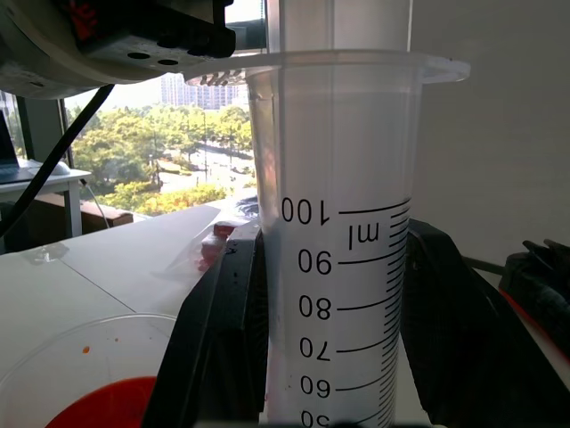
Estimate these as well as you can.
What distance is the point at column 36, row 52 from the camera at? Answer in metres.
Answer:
0.109m
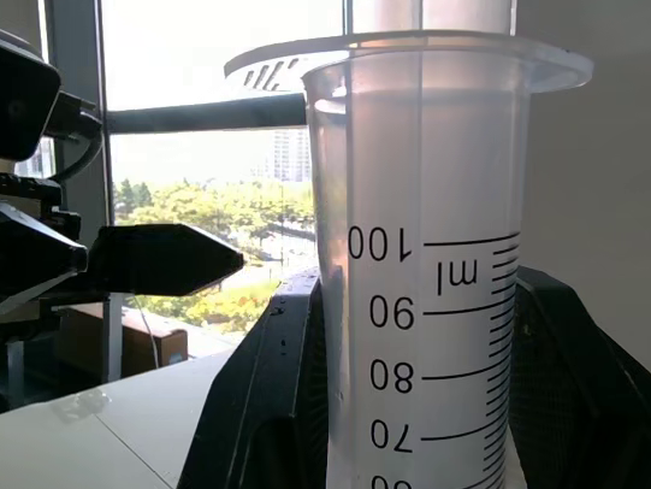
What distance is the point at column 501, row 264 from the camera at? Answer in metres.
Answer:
0.072m
